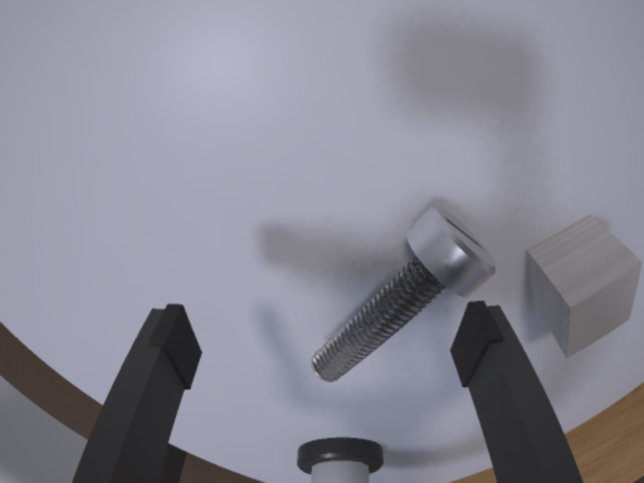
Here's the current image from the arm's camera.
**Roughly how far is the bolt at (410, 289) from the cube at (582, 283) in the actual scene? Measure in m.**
0.083 m

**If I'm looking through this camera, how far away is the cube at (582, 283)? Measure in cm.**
10.6 cm

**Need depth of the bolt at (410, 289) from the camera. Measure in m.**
0.124 m

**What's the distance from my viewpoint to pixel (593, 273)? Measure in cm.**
10.6 cm

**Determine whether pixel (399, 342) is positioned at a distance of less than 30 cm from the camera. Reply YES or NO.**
YES

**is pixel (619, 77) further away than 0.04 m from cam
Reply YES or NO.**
YES

